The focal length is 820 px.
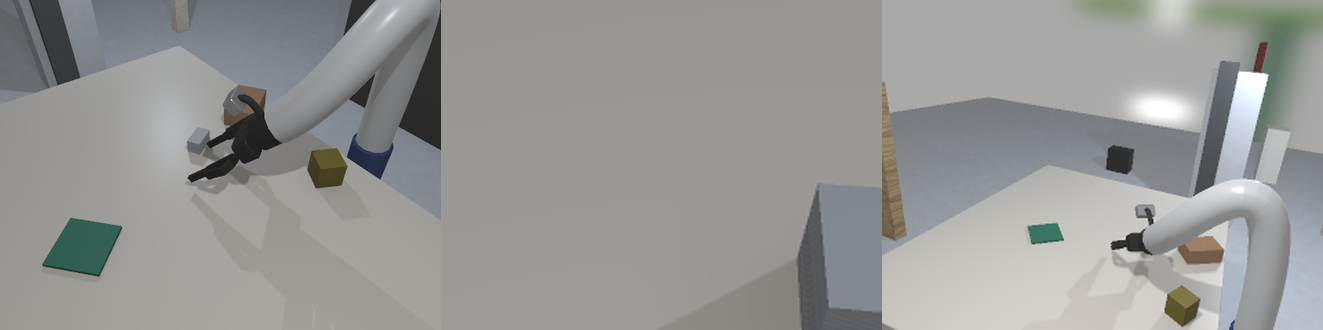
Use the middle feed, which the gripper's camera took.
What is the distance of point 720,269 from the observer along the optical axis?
20.6cm

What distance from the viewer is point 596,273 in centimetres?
20.3

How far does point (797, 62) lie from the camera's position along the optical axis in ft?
0.827

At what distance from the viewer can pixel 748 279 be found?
0.204 meters

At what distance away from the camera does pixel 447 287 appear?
0.654 ft

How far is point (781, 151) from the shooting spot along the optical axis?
23.0 centimetres

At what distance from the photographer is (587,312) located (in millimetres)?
197

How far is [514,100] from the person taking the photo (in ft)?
0.784
